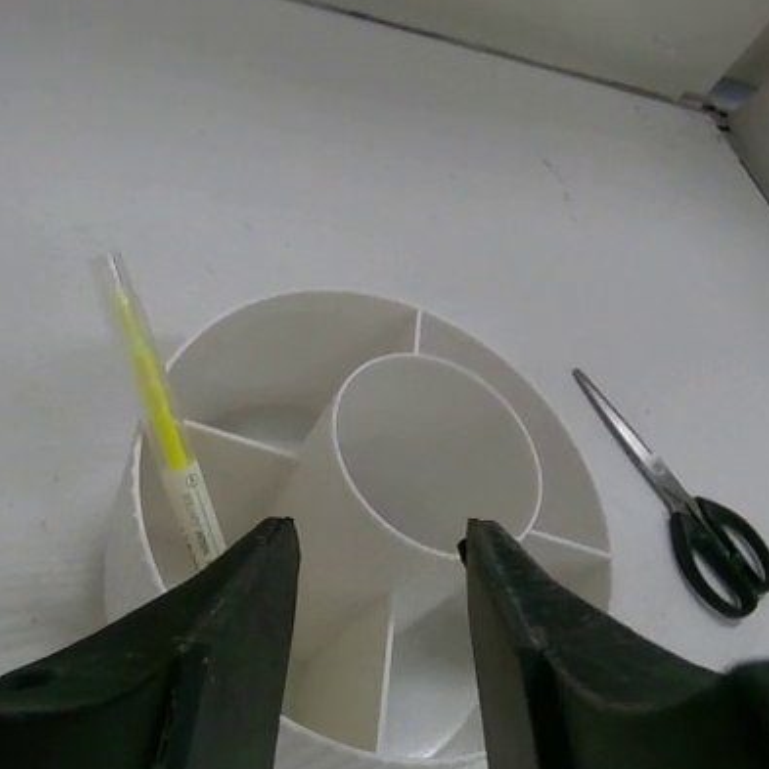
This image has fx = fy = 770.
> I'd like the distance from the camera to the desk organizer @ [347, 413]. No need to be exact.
about 8 inches
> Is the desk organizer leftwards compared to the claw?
yes
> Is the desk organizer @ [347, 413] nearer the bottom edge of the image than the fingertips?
no
